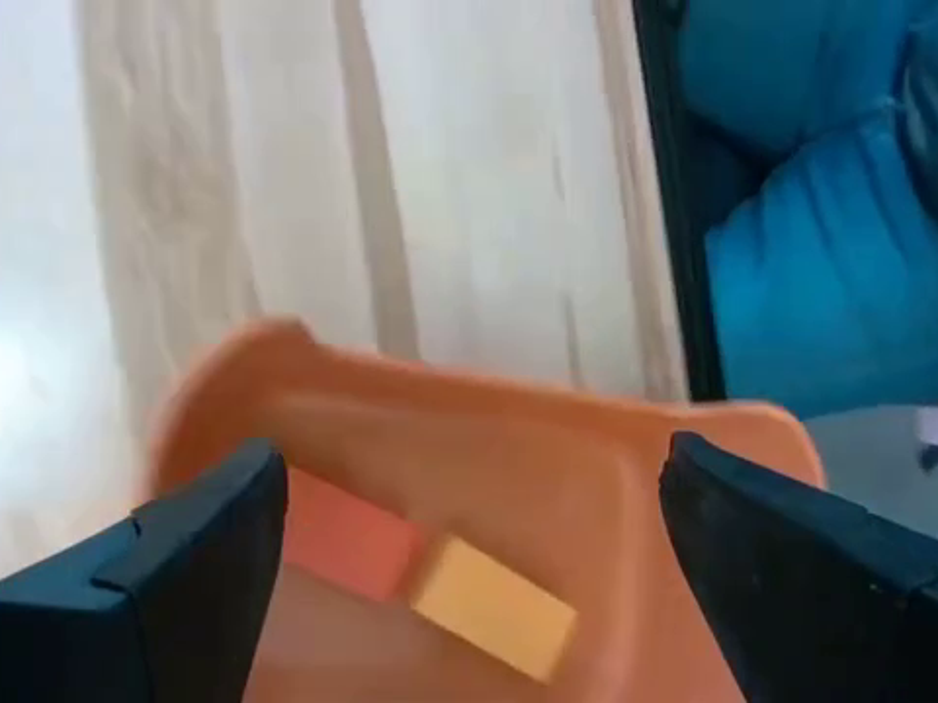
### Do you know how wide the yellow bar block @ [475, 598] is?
~3 centimetres.

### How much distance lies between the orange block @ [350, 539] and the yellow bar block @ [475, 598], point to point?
~5 centimetres.

